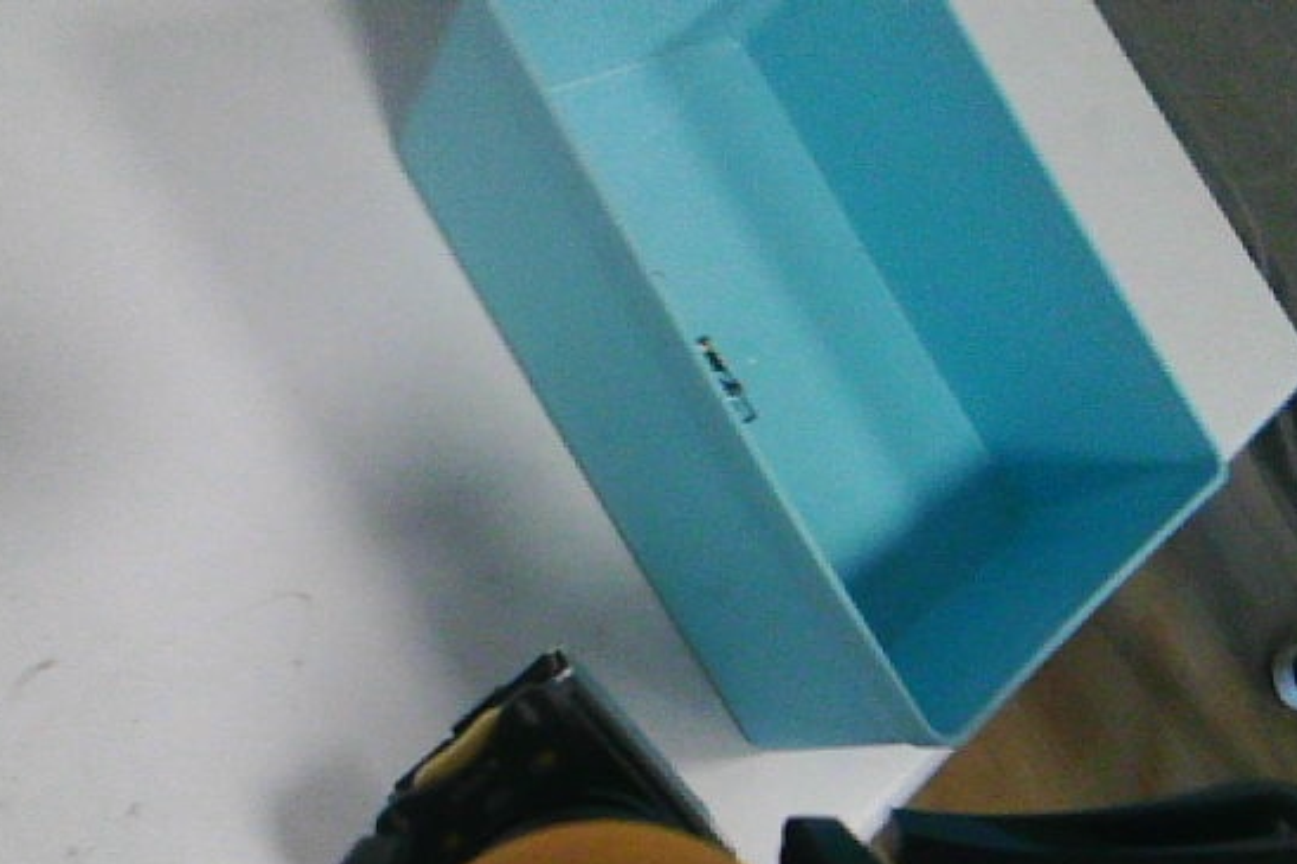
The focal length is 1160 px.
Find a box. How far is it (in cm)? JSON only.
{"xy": [782, 266], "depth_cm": 54.1}
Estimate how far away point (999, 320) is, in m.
0.556
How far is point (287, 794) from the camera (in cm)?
37.9
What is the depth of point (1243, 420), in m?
0.745
